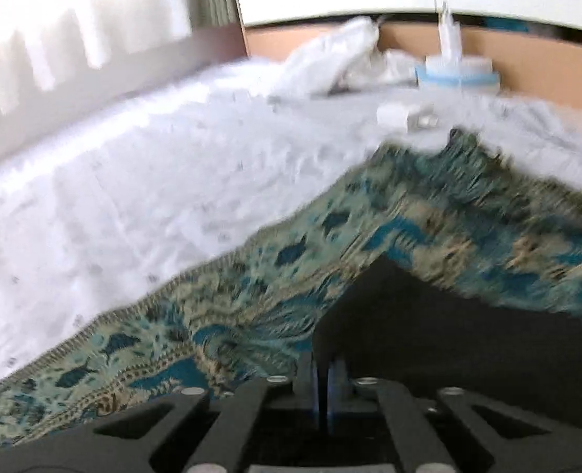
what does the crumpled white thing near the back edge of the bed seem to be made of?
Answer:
it looks like thin plastic, like a bag.
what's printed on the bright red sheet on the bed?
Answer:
the sheet is white, not red
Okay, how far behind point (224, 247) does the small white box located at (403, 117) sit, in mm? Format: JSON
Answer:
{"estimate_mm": 114}
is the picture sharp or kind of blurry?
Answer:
kind of blurry and soft
